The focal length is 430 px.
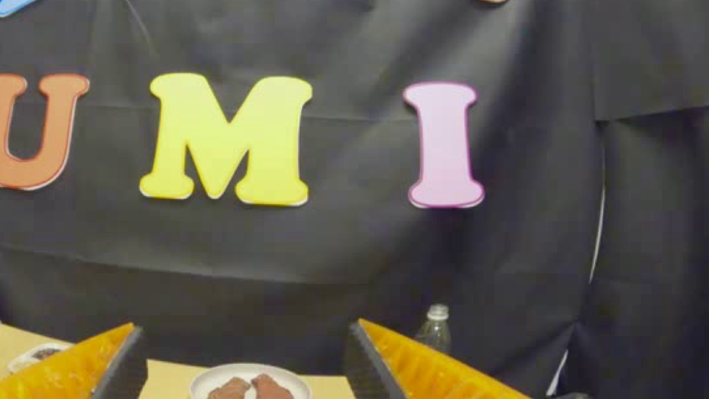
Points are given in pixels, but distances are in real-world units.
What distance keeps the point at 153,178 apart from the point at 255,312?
385 mm

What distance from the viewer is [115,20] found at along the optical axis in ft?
2.46

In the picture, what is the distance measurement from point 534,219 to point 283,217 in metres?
0.60

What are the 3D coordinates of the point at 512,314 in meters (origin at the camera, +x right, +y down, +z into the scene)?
(0.409, 0.323, 0.972)

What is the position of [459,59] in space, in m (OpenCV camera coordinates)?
(0.263, -0.358, 0.923)

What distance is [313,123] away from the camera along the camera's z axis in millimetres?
873

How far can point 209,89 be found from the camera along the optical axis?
2.695 feet

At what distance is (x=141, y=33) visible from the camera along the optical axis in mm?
772

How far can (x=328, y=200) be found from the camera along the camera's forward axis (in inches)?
34.43

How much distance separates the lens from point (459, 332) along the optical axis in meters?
0.95

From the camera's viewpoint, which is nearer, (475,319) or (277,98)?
(277,98)

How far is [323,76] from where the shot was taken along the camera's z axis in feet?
2.88

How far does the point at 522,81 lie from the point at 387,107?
0.37 m

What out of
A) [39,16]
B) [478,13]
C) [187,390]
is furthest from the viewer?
[478,13]

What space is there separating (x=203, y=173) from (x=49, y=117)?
0.39 metres

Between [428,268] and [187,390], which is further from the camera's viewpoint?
[428,268]

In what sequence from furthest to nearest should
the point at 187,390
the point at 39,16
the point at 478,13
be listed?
the point at 478,13 > the point at 39,16 > the point at 187,390

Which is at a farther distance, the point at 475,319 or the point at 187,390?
the point at 475,319

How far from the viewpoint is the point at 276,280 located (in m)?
0.85

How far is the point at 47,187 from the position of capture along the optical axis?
727mm

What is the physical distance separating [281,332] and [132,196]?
458mm

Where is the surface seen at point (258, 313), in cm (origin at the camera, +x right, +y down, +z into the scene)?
(-19.1, 27.5, 84.5)

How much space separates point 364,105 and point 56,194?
0.71 meters
